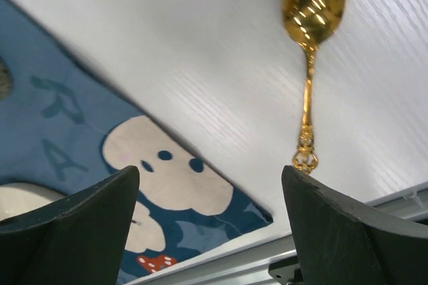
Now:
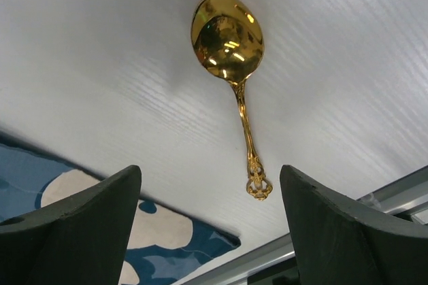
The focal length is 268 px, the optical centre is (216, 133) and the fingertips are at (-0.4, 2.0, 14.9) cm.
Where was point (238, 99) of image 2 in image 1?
[308, 65]
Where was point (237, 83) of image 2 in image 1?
[312, 48]
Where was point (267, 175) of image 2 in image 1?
[315, 149]
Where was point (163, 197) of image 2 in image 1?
[212, 158]
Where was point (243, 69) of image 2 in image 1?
[321, 34]
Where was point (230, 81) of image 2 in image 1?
[306, 45]
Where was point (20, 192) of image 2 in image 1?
[90, 130]
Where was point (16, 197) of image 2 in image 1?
[86, 133]
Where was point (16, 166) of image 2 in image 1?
[96, 103]
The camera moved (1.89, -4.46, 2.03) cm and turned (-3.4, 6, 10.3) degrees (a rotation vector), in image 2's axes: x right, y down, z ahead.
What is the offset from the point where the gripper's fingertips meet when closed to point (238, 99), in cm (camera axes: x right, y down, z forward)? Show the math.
Same point in image 1: (308, 65)
Lens distortion: small
Corrected for the turn = (308, 65) rotated by (3.4, -6, -10.3) degrees = (264, 37)
Disparity in y = 37 - 99 = -62 px
Pixels from centre = 37 - 133 = -96 px
Depth = (focal length * move down - pixels from centre * move ahead) / disparity = (268 * (-4.46) - (-96) * 2.03) / (-62) = (-1195.28 - (-194.88)) / (-62) = -1000.4 / (-62) = 16.1 cm
Right of the camera = (x - centre x) * depth / focal length = (238 - 216) * 16.1 / 268 = 1.3 cm
Down from the camera = (y - centre y) * depth / focal length = (99 - 133) * 16.1 / 268 = -2.0 cm
From the fingertips = (right, down, depth) - fingertips = (1.3, -2.0, 16.1) - (-0.4, 2.0, 14.9) = (1.7, -4.0, 1.2) cm
Between the fingers? no
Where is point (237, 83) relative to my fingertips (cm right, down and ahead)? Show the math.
Same point in image 1: (312, 48)
Lens distortion: small
Corrected for the turn = (312, 48) rotated by (3.4, -6, -10.3) degrees = (265, 20)
Disparity in y = 20 - 83 = -63 px
Pixels from centre = 20 - 133 = -113 px
Depth = (focal length * move down - pixels from centre * move ahead) / disparity = (268 * (-4.46) - (-113) * 2.03) / (-63) = (-1195.28 - (-229.39)) / (-63) = -965.89 / (-63) = 15.3 cm
Right of the camera = (x - centre x) * depth / focal length = (237 - 216) * 15.3 / 268 = 1.2 cm
Down from the camera = (y - centre y) * depth / focal length = (83 - 133) * 15.3 / 268 = -2.9 cm
From the fingertips = (right, down, depth) - fingertips = (1.2, -2.9, 15.3) - (-0.4, 2.0, 14.9) = (1.6, -4.9, 0.4) cm
Between the fingers? no
